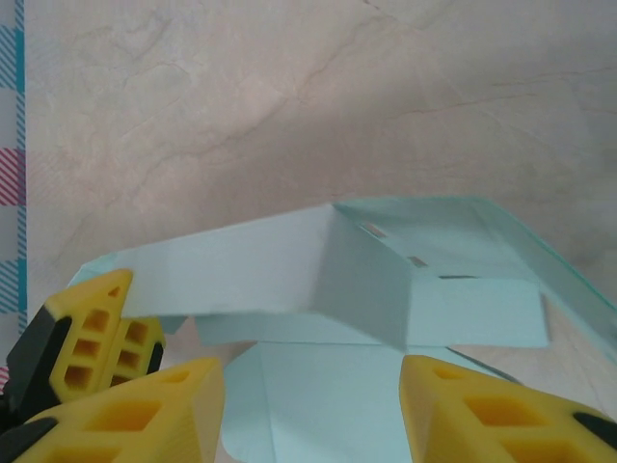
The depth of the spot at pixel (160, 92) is 340 millimeters.
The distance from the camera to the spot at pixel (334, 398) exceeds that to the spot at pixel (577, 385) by 78 millimeters.
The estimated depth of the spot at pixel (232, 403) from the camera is 303 millimeters.
